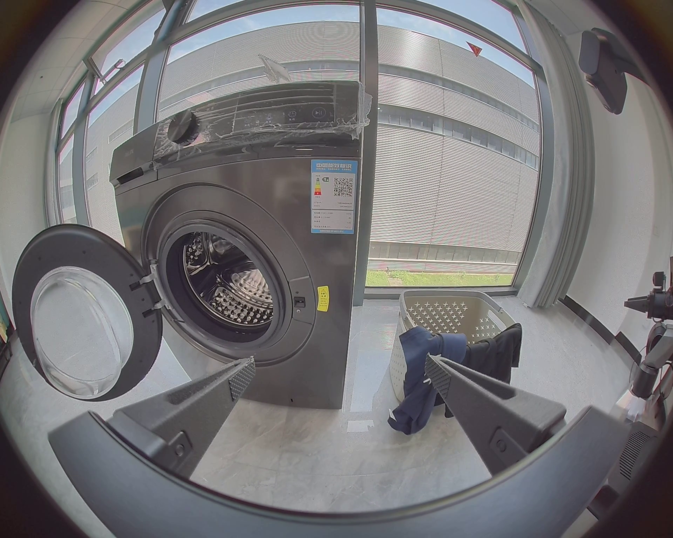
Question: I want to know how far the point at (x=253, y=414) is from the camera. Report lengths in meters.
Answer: approximately 0.492 meters

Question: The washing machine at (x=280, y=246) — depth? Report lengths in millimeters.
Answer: approximately 296 millimeters

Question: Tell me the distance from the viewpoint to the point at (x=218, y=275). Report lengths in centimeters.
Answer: approximately 60.4 centimeters

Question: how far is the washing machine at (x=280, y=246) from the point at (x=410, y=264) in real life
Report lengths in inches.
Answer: approximately 42.0 inches

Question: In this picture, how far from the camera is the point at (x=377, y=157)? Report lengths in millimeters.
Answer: approximately 906 millimeters

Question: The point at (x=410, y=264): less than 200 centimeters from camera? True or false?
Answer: true

